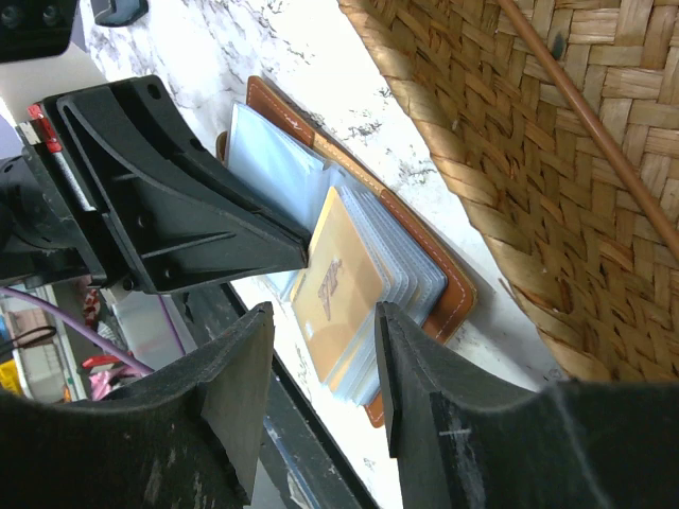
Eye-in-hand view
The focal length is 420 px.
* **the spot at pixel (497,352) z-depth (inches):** 5.7
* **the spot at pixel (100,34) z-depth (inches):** 17.1
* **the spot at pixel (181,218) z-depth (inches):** 7.9
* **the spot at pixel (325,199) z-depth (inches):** 7.2
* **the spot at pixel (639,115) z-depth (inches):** 3.7
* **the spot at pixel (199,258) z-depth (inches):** 8.3
